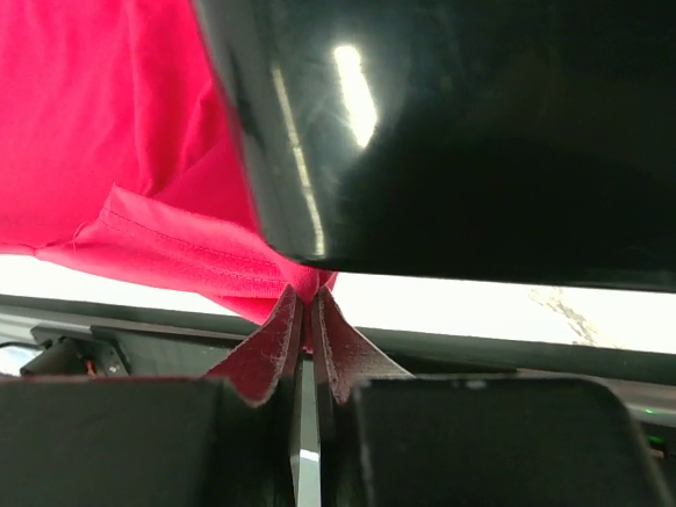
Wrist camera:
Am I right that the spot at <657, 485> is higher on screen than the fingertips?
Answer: No.
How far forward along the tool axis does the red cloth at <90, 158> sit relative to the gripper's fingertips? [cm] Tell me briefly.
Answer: Around 18.8 centimetres forward.
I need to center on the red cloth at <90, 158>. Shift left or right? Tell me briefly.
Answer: Hmm, left.
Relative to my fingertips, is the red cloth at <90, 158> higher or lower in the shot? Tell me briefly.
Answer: The red cloth at <90, 158> is higher in the shot.
